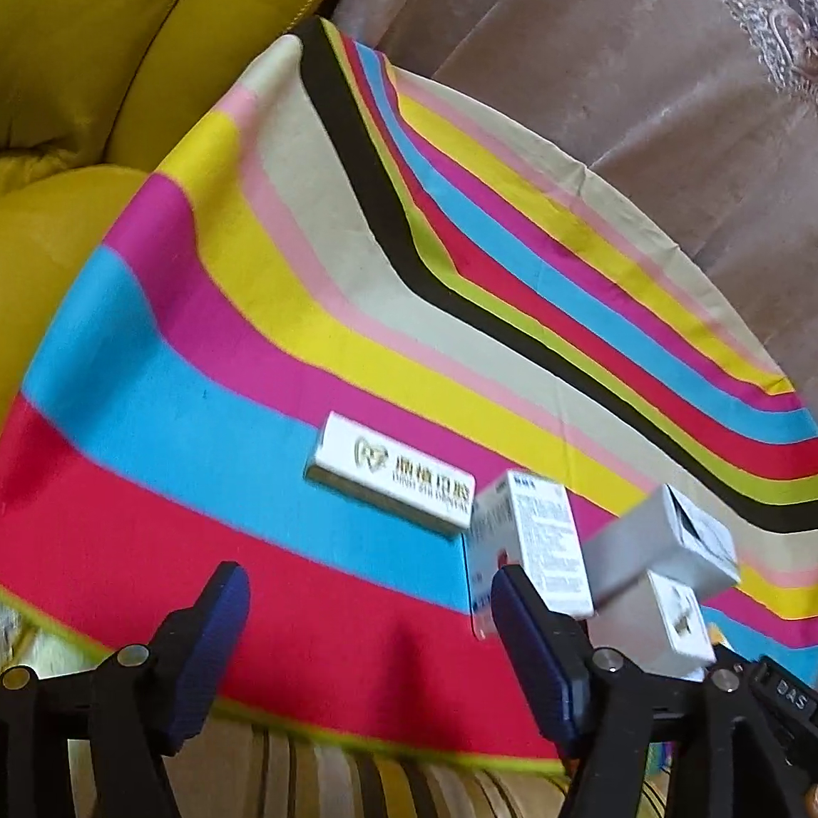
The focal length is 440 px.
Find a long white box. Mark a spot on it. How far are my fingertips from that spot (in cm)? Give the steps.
Where the fingertips would meet: pixel (368, 564), depth: about 13.1 cm
Long white box: pixel (392, 475), depth: about 19.3 cm
Forward = object depth - fingertip depth = 19.3 - 13.1 = 6.2 cm
Right of the fingertips: about 1.0 cm
Down from the fingertips: about -2.4 cm
Total distance = sqrt(forward^2 + right^2 + down^2) = sqrt(6.2^2 + 1.0^2 + (-2.4)^2) = 6.7 cm
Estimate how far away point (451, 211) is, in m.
0.411
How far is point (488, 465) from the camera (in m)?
0.249
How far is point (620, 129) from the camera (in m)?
0.378
